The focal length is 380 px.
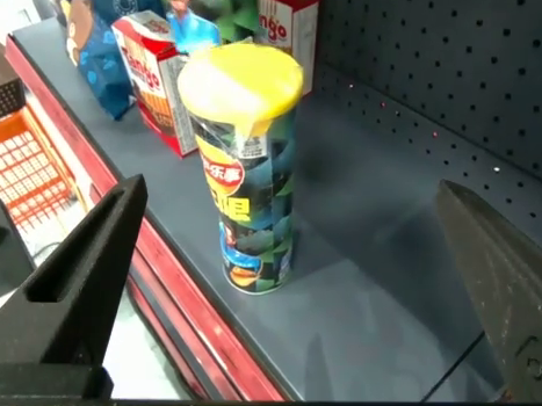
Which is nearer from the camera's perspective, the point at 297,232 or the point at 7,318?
the point at 7,318

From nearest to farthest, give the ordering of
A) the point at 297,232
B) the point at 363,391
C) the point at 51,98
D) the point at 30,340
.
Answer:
the point at 30,340 → the point at 363,391 → the point at 297,232 → the point at 51,98

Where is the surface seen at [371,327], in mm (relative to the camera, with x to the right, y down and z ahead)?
(89, 110, 341)

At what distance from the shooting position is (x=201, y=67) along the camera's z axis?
21.6cm

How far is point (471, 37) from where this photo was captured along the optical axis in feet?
1.15

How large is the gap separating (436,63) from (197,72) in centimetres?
28.3

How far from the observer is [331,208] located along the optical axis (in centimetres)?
42.0

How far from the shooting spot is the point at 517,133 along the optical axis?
36.4cm

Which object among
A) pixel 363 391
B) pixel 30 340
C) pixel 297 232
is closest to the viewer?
pixel 30 340

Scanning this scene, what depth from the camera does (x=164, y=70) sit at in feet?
1.25

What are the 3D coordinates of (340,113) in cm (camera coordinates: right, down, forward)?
(9.3, -12.2, 51.5)

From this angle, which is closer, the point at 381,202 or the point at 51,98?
the point at 381,202

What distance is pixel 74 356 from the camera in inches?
2.97

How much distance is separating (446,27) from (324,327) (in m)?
0.30

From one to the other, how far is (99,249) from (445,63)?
0.39 meters

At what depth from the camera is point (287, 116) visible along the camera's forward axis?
8.17 inches

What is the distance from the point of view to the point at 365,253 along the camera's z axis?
38.6cm

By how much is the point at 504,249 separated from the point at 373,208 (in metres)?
0.33

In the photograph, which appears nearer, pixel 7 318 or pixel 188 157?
pixel 7 318

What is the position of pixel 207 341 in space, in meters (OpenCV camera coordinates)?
(-0.063, 0.135, 0.373)

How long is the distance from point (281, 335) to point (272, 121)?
0.21m

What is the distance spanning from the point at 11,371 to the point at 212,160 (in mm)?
179

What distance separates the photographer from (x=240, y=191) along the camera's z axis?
0.25 metres
